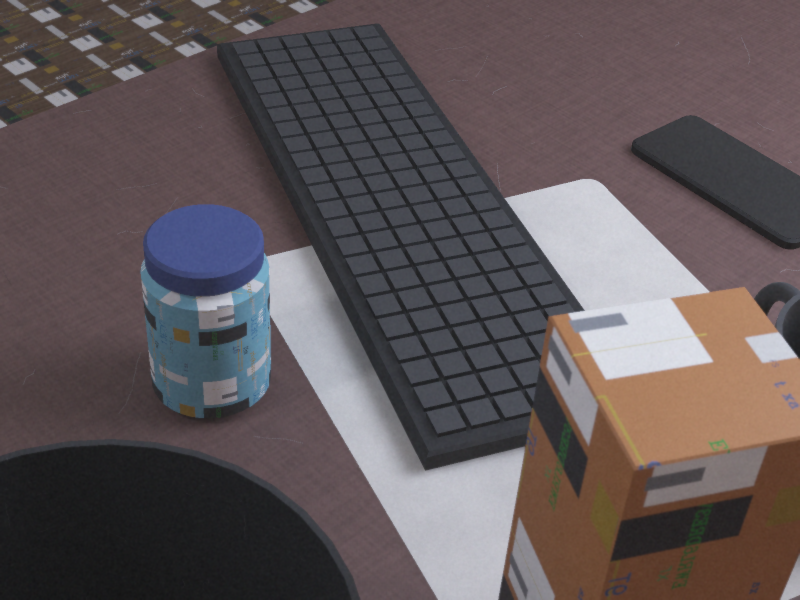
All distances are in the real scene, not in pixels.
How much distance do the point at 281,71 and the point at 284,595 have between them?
1.602ft

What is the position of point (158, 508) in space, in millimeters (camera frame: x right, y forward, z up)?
(-99, 510, -85)

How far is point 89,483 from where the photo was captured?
1.640ft

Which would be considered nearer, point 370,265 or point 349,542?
point 349,542

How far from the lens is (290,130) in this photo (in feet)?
2.761

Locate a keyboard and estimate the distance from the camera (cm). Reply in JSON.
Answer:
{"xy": [405, 234], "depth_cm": 76.1}

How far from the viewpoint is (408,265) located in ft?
2.428

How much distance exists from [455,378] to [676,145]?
301mm

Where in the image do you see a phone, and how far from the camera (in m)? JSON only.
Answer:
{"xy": [727, 176], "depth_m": 0.845}

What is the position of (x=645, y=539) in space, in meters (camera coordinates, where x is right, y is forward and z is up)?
(0.077, 0.389, -0.075)

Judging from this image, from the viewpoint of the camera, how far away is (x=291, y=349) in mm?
702

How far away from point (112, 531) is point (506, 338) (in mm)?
263

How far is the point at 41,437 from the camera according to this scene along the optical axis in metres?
0.642

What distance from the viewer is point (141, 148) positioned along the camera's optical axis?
0.846m

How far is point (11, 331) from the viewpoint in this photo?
0.701 m

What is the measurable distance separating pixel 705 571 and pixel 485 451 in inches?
9.44

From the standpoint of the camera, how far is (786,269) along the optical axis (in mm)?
784

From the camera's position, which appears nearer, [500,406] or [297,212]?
[500,406]

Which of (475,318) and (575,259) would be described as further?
(575,259)
